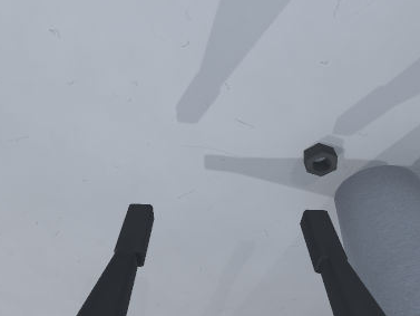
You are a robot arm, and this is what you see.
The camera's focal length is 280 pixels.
fingertip plane to the nut	3.6 cm
lateral correction for the nut	right
